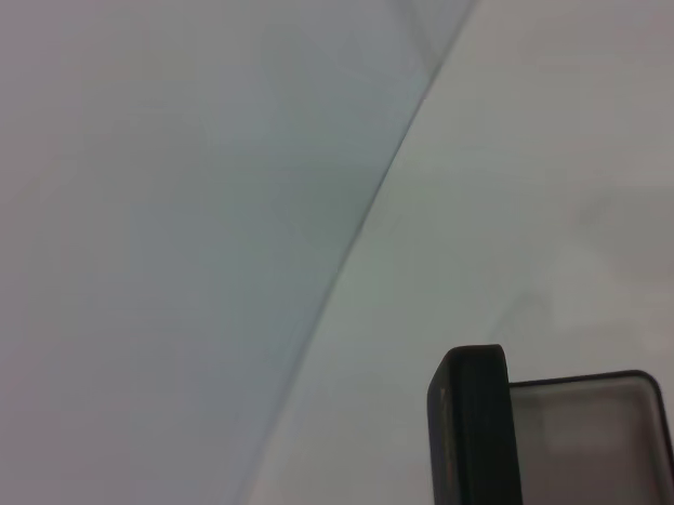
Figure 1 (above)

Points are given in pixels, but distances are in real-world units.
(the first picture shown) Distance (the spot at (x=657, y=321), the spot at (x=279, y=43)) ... 26 centimetres
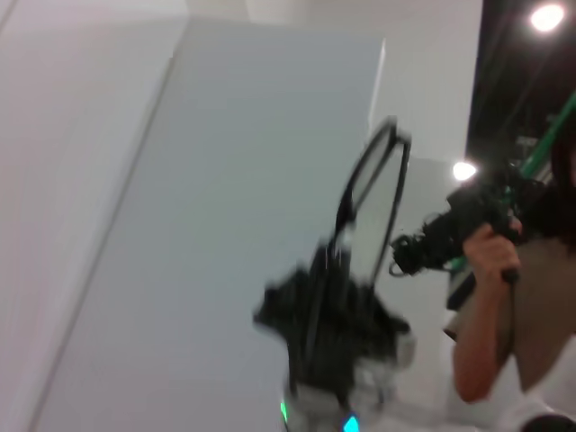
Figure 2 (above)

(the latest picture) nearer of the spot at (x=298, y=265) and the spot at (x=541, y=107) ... the spot at (x=298, y=265)
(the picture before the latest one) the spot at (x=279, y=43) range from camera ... 39 centimetres
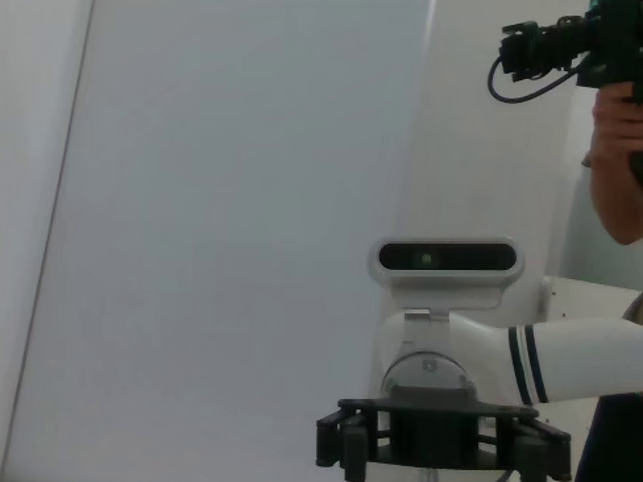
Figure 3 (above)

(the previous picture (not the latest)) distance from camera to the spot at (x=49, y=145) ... 69 centimetres
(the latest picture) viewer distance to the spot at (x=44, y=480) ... 88 centimetres
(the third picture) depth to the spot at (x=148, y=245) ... 88 centimetres
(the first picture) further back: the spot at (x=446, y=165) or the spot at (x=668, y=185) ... the spot at (x=446, y=165)
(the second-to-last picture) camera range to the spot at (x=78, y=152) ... 75 centimetres
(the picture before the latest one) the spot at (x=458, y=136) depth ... 200 centimetres
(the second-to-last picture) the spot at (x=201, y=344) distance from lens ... 79 centimetres
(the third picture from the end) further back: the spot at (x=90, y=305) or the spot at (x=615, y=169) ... the spot at (x=615, y=169)
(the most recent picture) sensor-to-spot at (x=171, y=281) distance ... 88 centimetres
